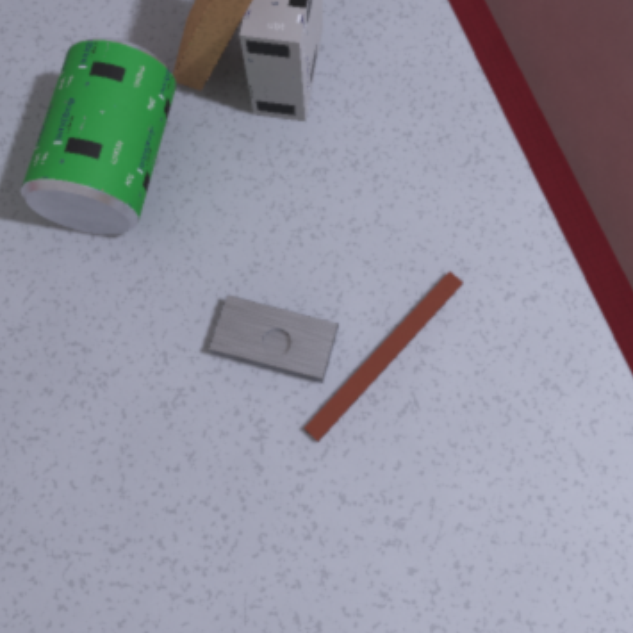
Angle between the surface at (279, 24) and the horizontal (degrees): 0
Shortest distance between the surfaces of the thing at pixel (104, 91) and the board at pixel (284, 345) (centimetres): 7.4
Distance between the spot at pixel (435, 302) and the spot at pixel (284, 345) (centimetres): 10.1
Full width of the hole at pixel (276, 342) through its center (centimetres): 1.9
